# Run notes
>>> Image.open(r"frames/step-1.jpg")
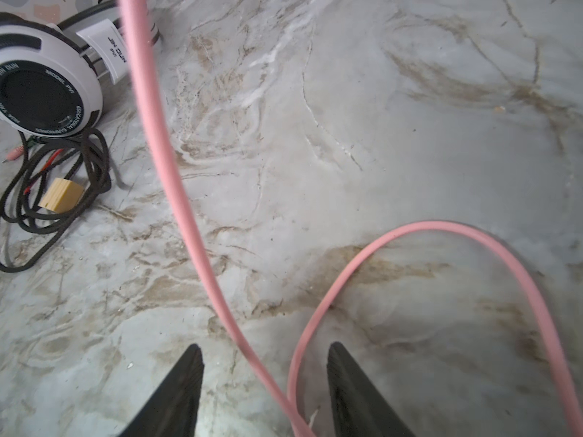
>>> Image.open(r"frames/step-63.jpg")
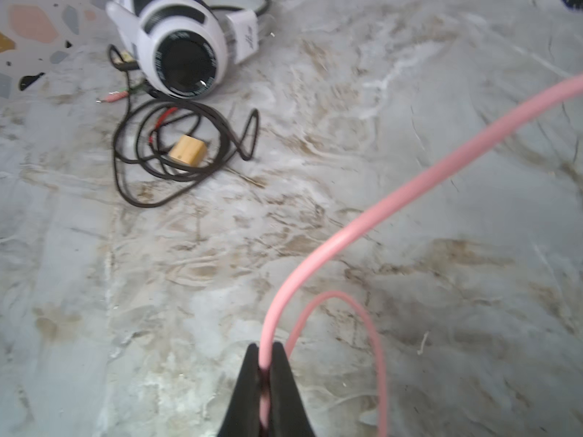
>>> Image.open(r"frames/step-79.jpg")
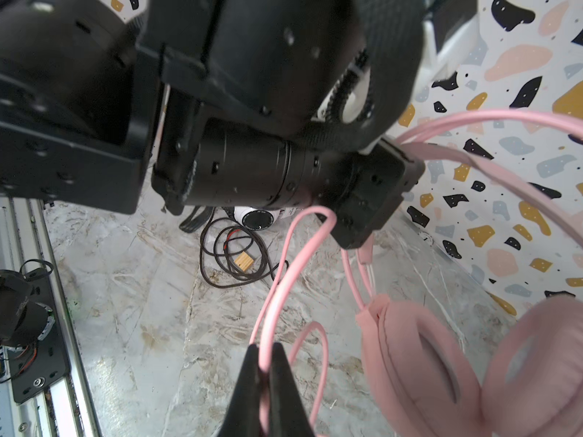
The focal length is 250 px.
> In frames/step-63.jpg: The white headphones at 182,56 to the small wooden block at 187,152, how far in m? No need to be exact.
0.09
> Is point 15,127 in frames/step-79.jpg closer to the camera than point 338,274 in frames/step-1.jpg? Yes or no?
Yes
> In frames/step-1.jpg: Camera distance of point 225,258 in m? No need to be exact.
0.15
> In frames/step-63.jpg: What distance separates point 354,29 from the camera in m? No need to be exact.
0.33
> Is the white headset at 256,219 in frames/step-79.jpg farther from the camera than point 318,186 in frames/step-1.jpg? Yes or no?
Yes
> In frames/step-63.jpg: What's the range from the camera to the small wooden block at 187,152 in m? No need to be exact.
0.26
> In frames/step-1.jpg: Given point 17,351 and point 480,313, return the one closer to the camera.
point 480,313
